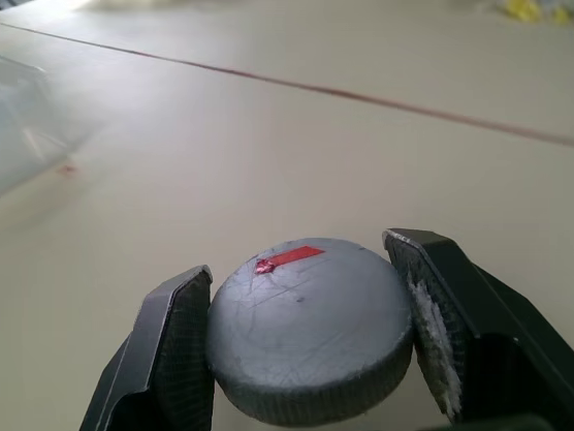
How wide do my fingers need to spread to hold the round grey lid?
Around 4.0 centimetres
